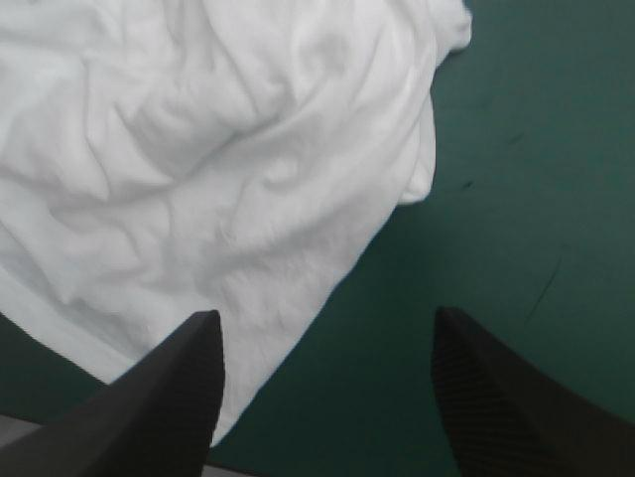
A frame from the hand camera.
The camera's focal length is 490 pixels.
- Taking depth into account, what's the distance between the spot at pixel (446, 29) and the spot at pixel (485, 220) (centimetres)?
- 9.4 cm
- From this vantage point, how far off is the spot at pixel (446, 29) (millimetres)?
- 234 mm
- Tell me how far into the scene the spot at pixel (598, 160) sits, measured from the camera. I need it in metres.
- 0.236 m
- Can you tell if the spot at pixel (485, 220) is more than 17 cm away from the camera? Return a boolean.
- True
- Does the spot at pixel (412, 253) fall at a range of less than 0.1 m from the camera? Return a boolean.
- False
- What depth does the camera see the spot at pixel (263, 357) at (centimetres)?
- 25.8 cm
